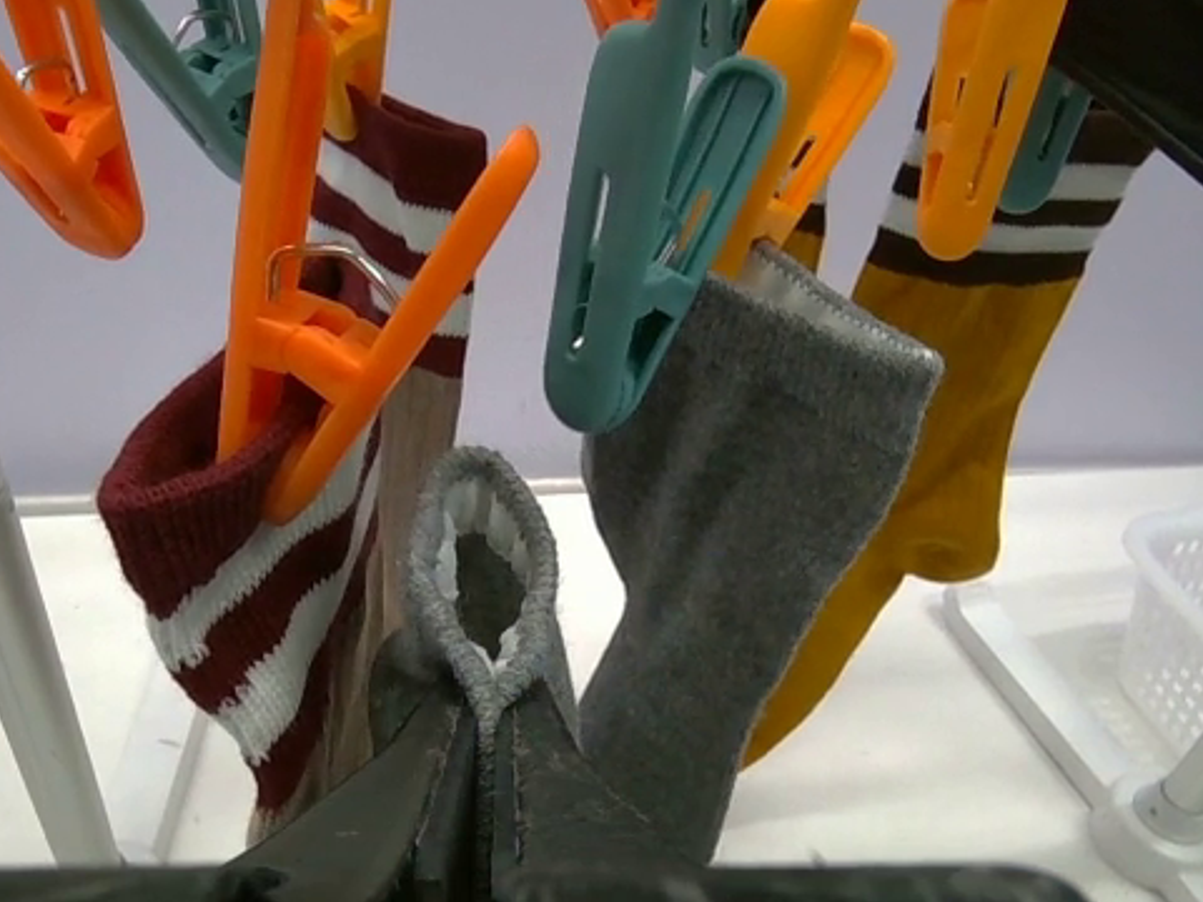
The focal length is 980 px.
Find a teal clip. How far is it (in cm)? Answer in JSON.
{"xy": [667, 164], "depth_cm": 12.9}
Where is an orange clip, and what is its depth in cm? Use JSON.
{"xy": [996, 33], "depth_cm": 20.8}
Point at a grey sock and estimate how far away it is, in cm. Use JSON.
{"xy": [740, 489], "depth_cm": 18.5}
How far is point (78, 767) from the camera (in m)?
0.347
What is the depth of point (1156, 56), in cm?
20.1
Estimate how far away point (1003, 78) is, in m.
0.213
